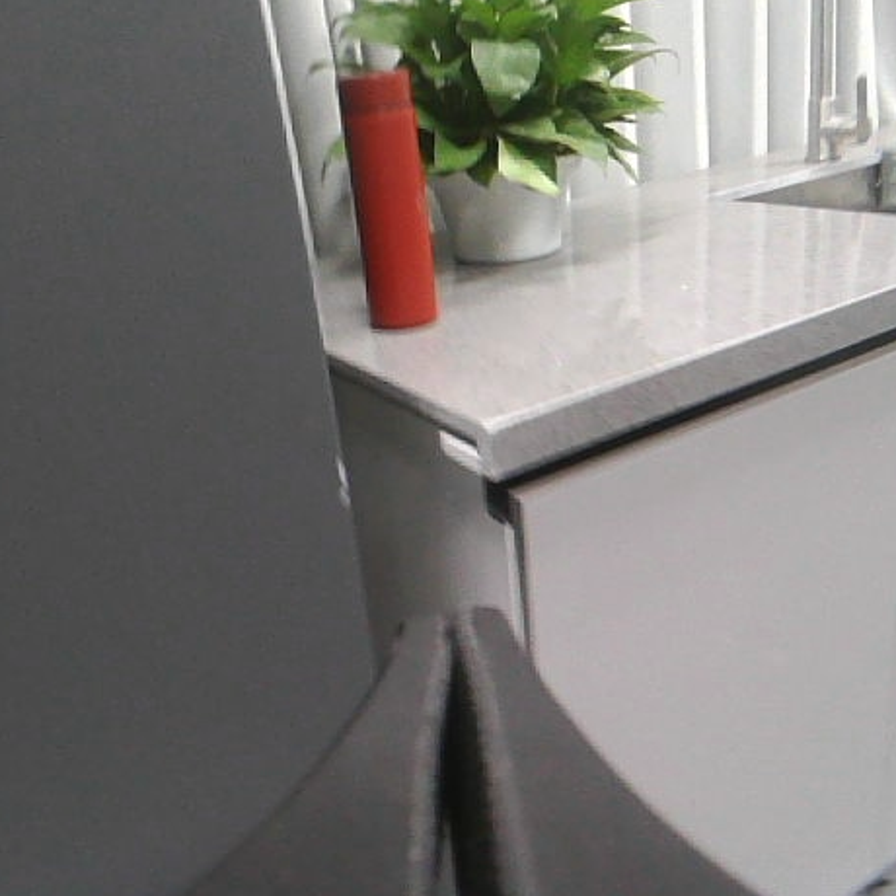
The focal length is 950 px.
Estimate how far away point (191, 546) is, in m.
0.55
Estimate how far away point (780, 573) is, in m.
0.94
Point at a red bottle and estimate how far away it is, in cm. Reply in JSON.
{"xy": [384, 199], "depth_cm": 91.4}
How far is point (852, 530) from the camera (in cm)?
99.1
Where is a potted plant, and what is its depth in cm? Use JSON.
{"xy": [507, 80], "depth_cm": 100.3}
